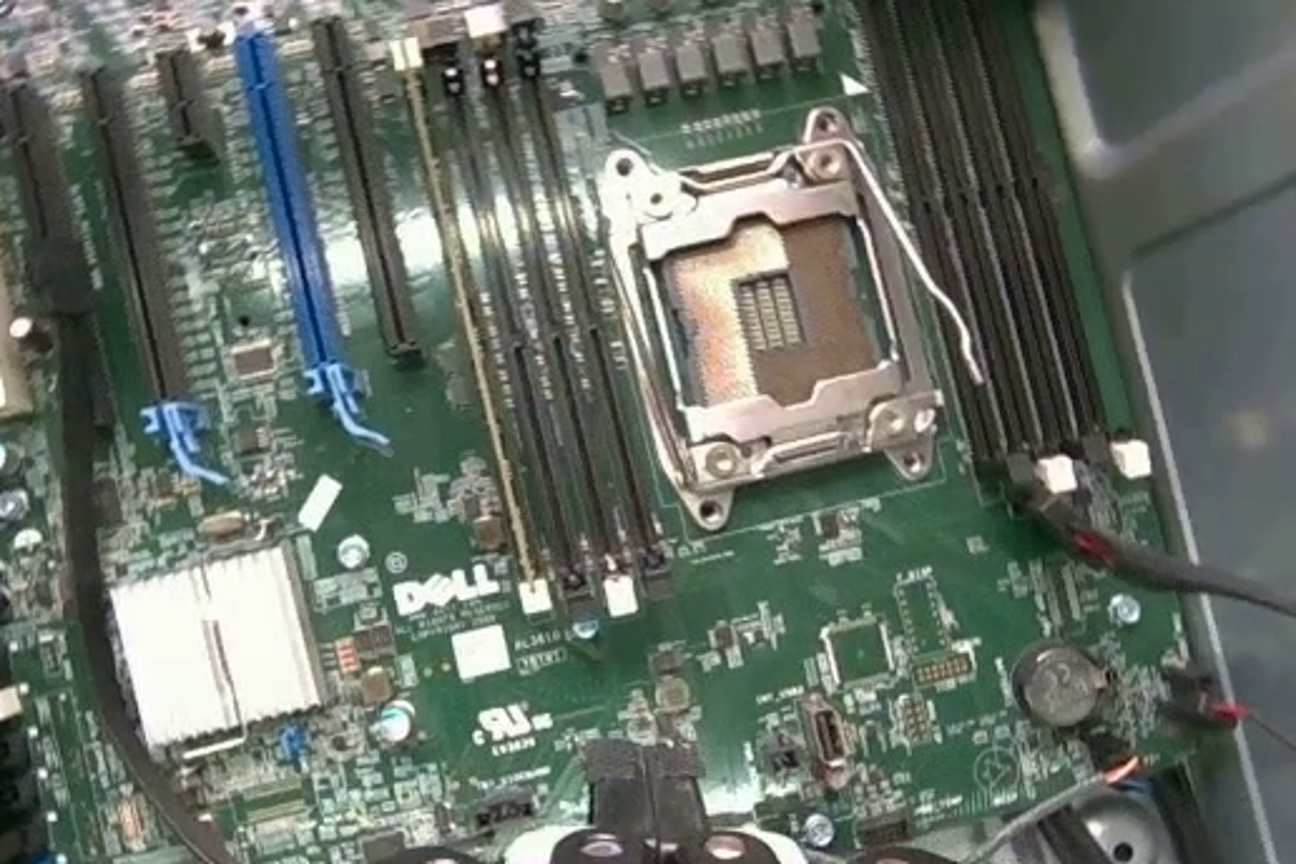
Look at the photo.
[INFO] width (the heatsink at pixel [219, 649]): 0.046 meters
[INFO] measured depth of the heatsink at pixel [219, 649]: 0.244 meters
